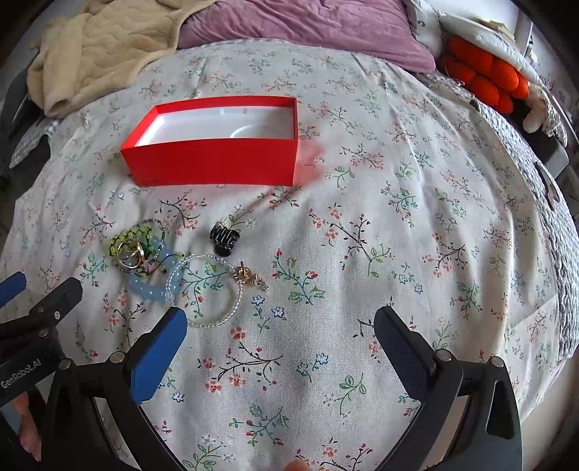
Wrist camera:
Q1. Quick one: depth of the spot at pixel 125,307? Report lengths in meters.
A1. 0.152

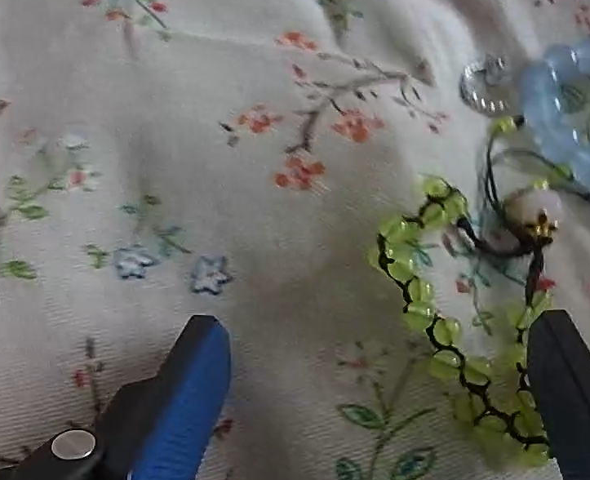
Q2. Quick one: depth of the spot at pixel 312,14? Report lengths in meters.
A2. 0.160

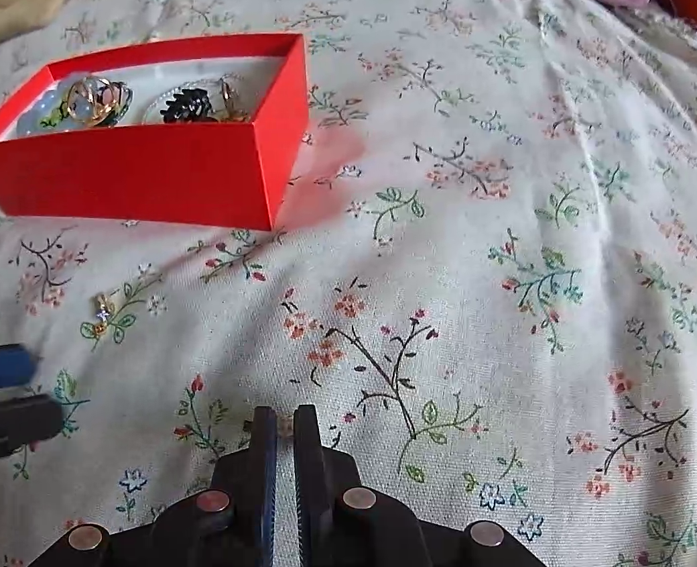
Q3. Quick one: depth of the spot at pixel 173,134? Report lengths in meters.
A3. 0.138

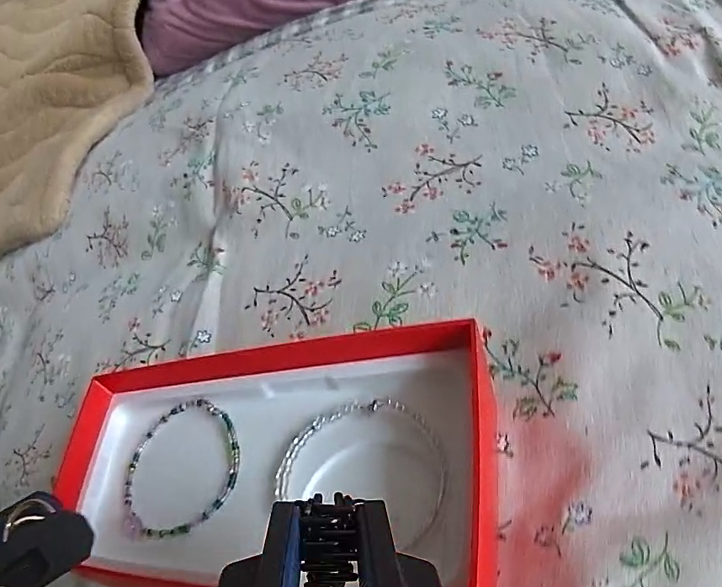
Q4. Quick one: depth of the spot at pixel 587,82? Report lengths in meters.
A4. 0.283

